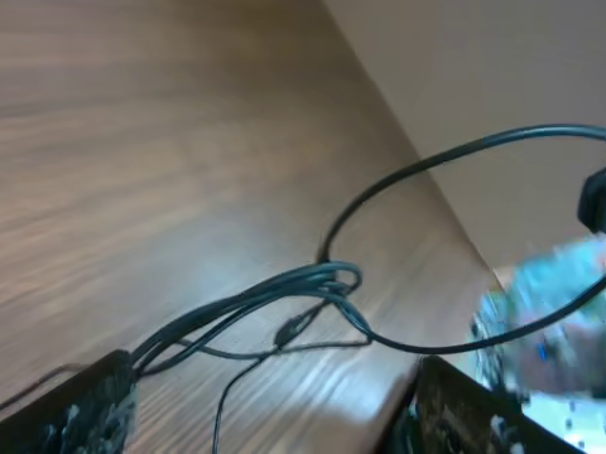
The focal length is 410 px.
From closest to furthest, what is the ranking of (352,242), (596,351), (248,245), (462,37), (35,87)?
1. (35,87)
2. (248,245)
3. (352,242)
4. (462,37)
5. (596,351)

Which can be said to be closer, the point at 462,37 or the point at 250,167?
the point at 250,167

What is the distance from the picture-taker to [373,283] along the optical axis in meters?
0.624

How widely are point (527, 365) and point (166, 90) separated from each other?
100.76 inches

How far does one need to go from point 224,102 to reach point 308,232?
21.3 cm

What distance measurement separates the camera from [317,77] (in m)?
0.758

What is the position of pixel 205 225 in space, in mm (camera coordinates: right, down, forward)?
(-110, -2, 456)

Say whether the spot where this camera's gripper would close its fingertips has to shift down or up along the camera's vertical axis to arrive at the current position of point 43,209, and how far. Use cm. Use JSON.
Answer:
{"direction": "up", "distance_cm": 4.9}

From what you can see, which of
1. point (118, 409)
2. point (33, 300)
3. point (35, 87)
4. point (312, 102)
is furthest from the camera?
point (312, 102)

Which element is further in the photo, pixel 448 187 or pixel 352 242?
pixel 448 187

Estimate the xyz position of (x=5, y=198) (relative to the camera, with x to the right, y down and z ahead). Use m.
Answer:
(-0.250, -0.024, 0.329)

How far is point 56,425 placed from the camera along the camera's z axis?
65 mm

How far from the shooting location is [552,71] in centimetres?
73.4

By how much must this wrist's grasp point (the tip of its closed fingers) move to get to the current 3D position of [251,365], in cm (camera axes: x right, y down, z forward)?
(-4.8, 11.1, 33.1)

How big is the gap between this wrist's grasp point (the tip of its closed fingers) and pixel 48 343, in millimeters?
296

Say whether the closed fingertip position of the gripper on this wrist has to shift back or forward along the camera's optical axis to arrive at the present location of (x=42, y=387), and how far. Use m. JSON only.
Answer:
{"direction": "forward", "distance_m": 0.201}

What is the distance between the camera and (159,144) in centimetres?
45.8

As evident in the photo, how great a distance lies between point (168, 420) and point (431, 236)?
0.606 m

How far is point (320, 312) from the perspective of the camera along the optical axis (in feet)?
1.721

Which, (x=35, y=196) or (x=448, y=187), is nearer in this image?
(x=35, y=196)

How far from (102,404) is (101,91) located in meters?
0.435

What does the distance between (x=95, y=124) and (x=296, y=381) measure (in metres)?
0.350

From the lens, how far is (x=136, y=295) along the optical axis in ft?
1.221

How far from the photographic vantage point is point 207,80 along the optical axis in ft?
1.819

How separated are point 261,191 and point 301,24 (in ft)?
1.425

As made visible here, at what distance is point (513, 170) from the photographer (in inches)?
32.77

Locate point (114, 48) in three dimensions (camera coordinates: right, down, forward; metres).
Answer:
(-0.221, -0.209, 0.467)
